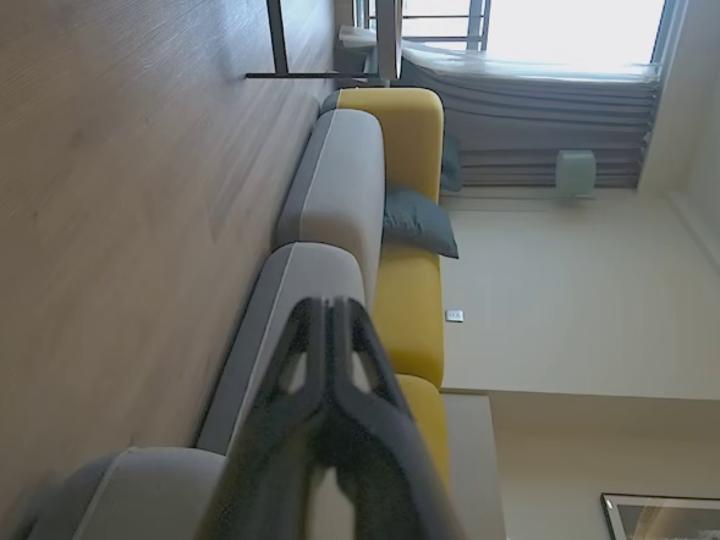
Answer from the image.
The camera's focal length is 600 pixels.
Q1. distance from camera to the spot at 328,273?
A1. 182.2 centimeters

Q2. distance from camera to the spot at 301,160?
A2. 242.6 centimeters

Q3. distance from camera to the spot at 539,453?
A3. 265.4 centimeters

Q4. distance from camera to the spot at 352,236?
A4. 207.5 centimeters

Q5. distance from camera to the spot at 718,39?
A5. 321.9 centimeters

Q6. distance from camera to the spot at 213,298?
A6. 152.0 centimeters

